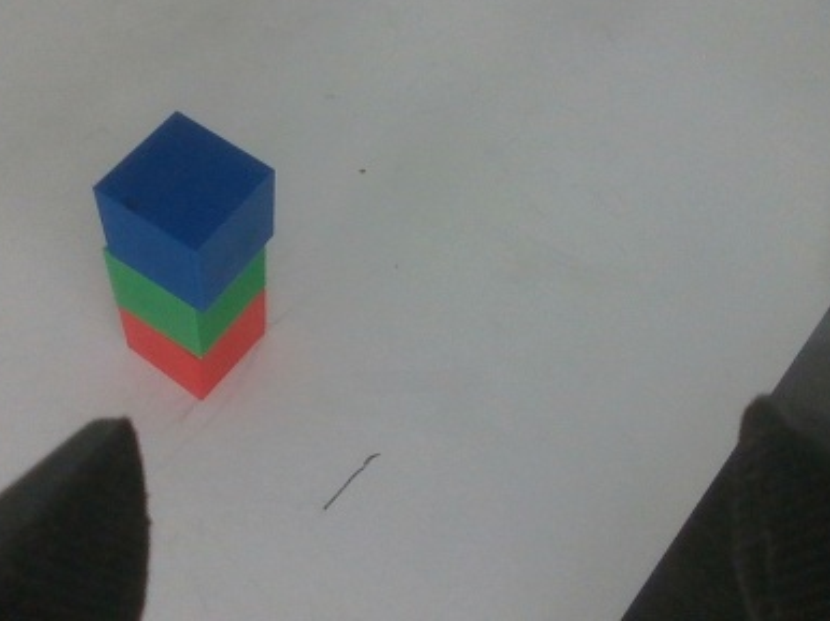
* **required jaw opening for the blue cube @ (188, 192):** 0.068 m.
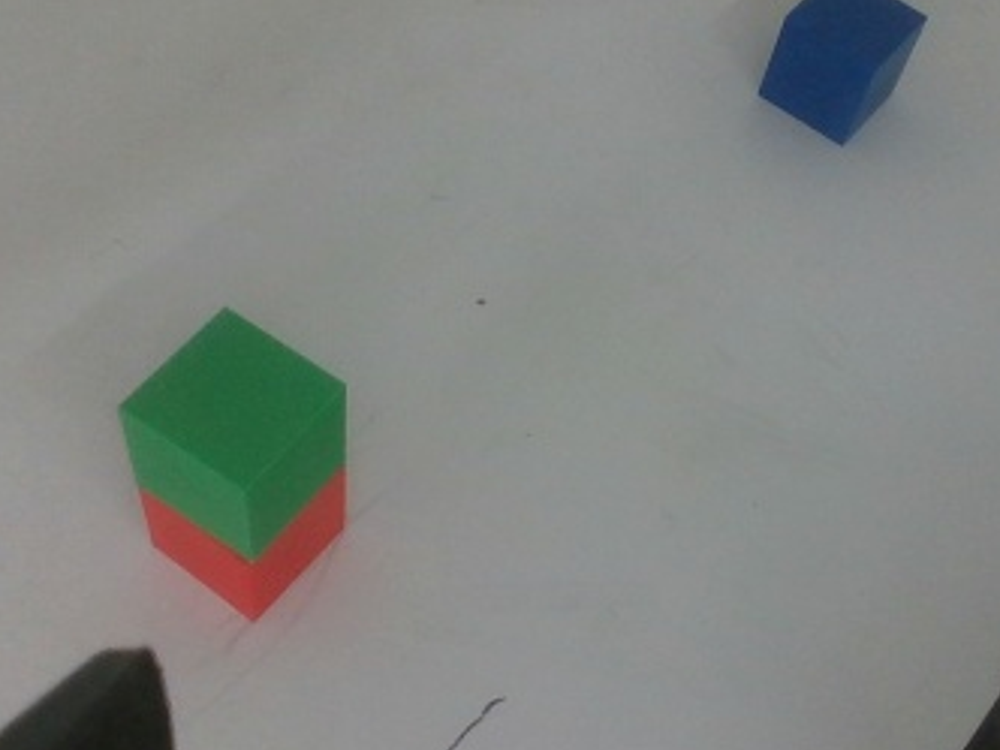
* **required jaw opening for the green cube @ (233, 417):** 0.066 m.
